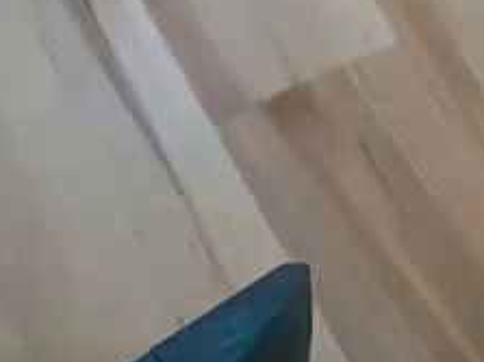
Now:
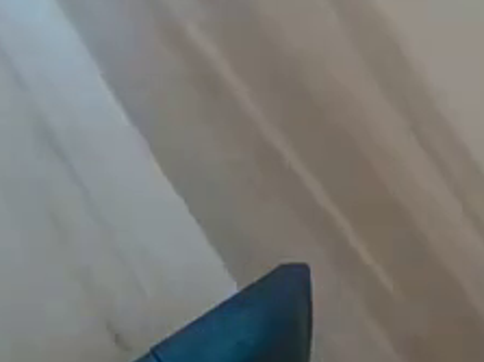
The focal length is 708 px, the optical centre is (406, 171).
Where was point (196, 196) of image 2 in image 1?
out of view
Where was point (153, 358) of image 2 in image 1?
on the gripper
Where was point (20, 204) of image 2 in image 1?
out of view
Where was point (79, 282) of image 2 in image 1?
out of view
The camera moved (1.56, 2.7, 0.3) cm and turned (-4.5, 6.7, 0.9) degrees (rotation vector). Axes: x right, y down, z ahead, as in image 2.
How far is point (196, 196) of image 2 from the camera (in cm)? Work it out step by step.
Match in image 1: out of view, so can't triangulate
Estimated depth ≈ 12.2 cm
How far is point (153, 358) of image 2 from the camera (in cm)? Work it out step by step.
Match in image 1: it moves with the camera, so can't triangulate
Estimated depth ≈ 7.4 cm
